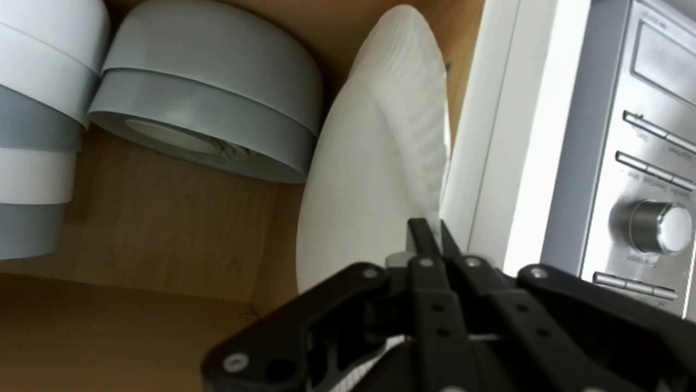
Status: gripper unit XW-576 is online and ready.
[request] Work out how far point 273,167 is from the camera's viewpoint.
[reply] 34.7 centimetres
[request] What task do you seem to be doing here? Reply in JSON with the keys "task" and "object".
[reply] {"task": "putting away or taking out an item in a wooden storage compartment", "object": "white plate with a ridged rim"}
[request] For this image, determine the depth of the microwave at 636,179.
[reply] 20.7 centimetres
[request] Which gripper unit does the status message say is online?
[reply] The gripper unit that is online is XW-576.
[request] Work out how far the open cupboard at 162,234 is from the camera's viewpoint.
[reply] 44.0 centimetres
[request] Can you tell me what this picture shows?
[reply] Your black gripper is at a white plate with a ridged rim inside a wooden compartment, with grey and white stacked dishware on one side and a silver appliance with a knob on the other.
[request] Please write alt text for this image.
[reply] A black robotic gripper reaches toward a white plate standing in a wooden compartment beside a silver appliance.
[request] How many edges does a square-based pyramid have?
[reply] Eight edges
